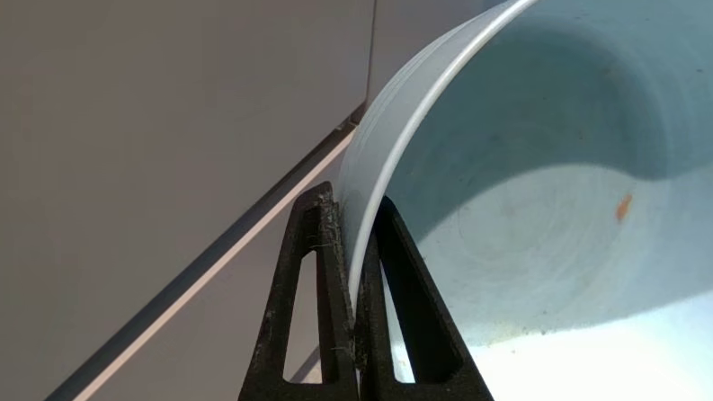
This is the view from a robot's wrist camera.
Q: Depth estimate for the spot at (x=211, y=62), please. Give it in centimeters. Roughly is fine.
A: 35 centimeters.
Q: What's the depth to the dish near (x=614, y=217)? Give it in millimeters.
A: 235 millimeters.
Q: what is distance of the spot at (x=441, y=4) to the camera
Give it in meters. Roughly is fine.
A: 0.63 meters.
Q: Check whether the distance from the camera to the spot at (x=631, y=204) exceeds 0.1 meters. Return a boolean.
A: True
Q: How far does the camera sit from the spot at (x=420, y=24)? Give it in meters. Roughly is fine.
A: 0.60 meters.
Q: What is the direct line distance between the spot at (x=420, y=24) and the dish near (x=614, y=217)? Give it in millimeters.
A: 411 millimeters.
